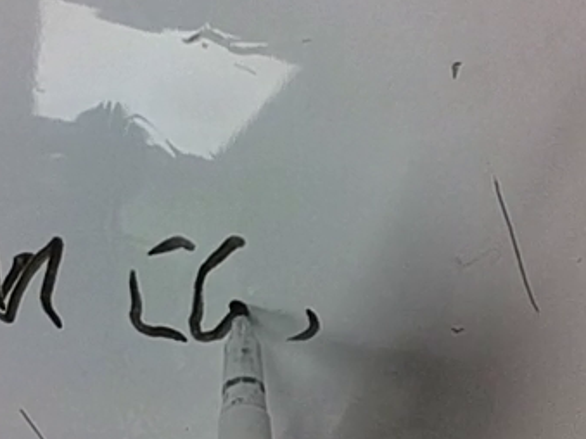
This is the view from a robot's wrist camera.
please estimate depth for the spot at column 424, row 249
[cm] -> ~12.3 centimetres.
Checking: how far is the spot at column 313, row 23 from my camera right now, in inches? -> ~4.4 inches.
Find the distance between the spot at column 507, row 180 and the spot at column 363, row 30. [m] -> ~0.042 metres.
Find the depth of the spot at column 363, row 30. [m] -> ~0.112 metres.
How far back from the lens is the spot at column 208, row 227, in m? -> ~0.126 metres.
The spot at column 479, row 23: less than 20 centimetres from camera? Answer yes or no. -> Yes.
